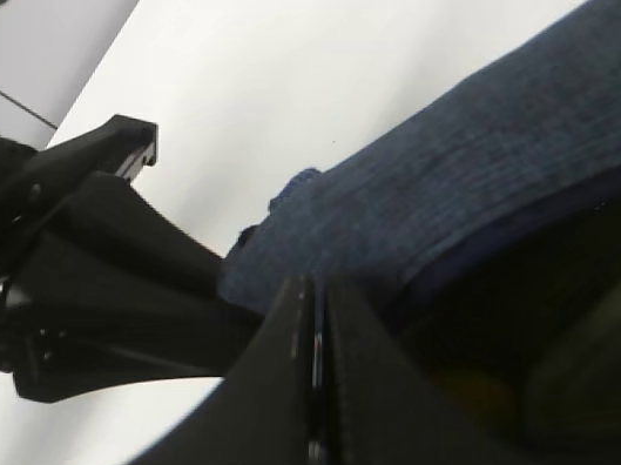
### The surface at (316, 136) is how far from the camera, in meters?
0.43 meters

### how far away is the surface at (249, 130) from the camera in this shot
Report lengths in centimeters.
47 centimeters

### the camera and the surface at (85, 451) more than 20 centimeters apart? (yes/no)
yes

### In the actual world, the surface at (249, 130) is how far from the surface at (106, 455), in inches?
10 inches

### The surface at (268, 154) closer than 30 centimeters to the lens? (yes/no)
no

